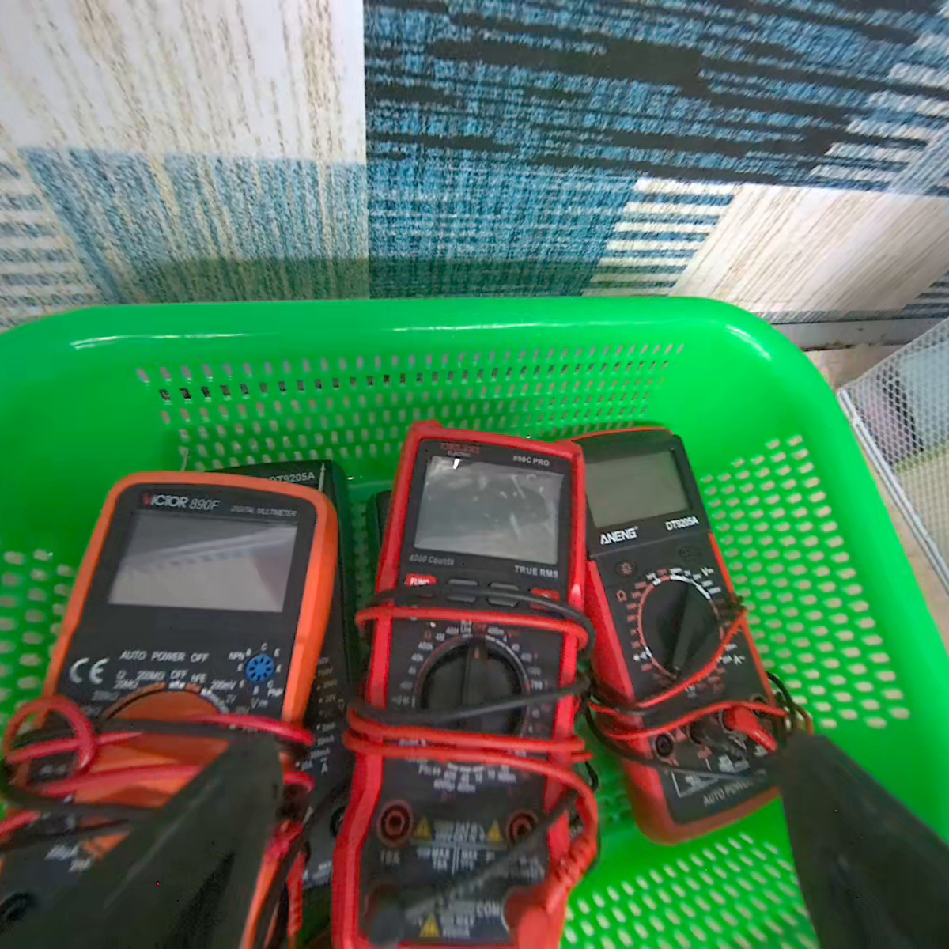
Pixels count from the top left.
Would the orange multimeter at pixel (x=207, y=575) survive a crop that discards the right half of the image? yes
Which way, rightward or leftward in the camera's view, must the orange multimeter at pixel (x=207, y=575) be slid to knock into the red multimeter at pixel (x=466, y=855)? rightward
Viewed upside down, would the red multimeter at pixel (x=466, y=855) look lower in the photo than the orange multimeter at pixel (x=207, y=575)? no
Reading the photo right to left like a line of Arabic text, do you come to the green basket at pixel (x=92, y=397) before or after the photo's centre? after
